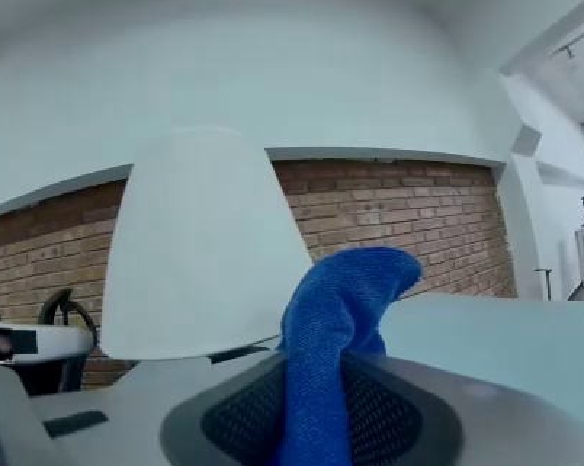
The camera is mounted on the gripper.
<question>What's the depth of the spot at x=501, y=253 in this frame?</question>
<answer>44.0in from the camera.</answer>
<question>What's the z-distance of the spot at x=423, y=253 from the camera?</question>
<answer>Depth: 38.8in.</answer>
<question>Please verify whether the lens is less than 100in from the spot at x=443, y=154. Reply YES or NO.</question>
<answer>YES</answer>
